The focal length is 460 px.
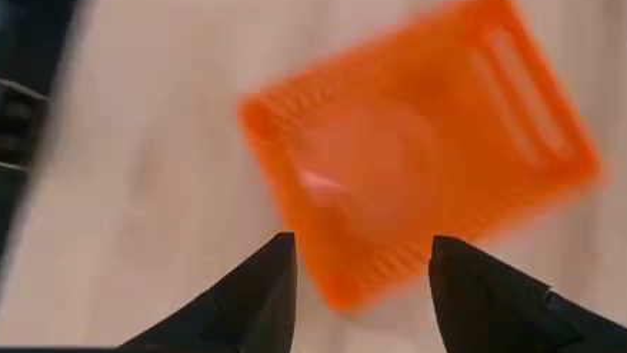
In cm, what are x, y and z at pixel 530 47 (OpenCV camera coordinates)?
(10.8, -6.4, 22.7)

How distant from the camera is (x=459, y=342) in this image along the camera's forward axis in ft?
0.292

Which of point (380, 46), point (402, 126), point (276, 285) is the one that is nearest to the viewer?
point (276, 285)

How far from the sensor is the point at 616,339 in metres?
0.060

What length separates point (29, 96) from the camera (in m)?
0.251

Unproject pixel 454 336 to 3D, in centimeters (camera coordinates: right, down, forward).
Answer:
(2.8, 3.2, 9.1)

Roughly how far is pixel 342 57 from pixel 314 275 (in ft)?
0.336

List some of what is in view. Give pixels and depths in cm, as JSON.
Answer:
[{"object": "loose orange basket", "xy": [422, 140], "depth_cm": 27.6}]

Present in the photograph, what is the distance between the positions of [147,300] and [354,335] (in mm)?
118

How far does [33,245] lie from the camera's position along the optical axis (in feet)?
0.878

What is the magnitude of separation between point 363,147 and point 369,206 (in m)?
0.035

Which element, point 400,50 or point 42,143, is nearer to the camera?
point 400,50

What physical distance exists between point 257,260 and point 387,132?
20.0 cm

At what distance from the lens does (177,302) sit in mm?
265

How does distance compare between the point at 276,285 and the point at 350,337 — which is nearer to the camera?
the point at 276,285

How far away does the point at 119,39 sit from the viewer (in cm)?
28.2

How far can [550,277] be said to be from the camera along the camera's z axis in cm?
26.8

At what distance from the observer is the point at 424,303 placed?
266 millimetres
